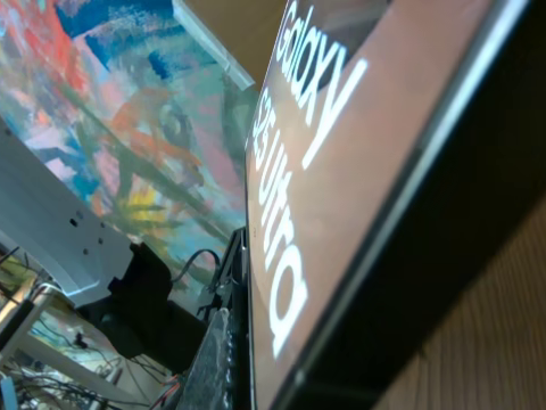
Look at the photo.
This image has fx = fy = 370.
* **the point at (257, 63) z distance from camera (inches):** 30
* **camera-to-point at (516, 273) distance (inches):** 11
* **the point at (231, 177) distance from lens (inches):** 40
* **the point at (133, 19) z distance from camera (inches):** 30
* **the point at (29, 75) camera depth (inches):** 38
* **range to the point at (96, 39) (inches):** 33
